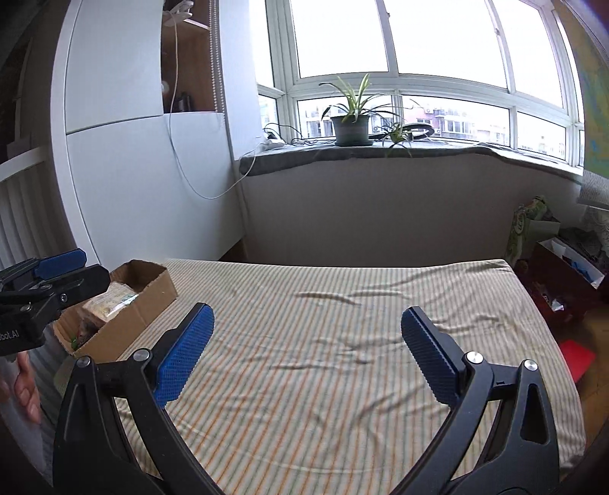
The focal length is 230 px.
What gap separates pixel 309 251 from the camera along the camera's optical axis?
0.920 m

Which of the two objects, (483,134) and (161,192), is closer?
(161,192)

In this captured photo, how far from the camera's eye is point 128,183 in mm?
432

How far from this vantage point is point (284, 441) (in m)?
0.166

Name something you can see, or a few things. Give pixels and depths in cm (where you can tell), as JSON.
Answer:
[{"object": "striped bedsheet", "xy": [343, 361], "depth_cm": 25.5}, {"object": "potted plant", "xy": [351, 125], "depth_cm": 74.8}, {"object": "white cabinet", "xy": [125, 171], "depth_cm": 41.9}, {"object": "dark red box", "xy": [559, 274]}, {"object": "bread", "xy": [110, 301], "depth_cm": 28.3}]

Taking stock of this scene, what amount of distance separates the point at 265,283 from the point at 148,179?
16.30 inches

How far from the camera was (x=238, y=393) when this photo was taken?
22.1 cm

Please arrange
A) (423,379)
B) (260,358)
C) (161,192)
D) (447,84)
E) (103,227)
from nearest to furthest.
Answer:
(423,379), (260,358), (103,227), (161,192), (447,84)

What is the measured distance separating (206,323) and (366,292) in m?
0.304

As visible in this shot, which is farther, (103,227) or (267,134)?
(267,134)

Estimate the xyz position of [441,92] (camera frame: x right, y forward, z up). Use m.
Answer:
(0.861, 1.083, 0.943)

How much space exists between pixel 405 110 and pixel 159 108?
1375mm

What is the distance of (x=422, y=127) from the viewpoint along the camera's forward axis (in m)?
1.033

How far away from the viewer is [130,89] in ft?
1.205

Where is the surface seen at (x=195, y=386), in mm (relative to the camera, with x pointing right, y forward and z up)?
(-136, 225, -180)

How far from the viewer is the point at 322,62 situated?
1.212 meters

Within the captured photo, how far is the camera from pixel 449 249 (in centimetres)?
76.1

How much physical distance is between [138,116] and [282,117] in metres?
1.122
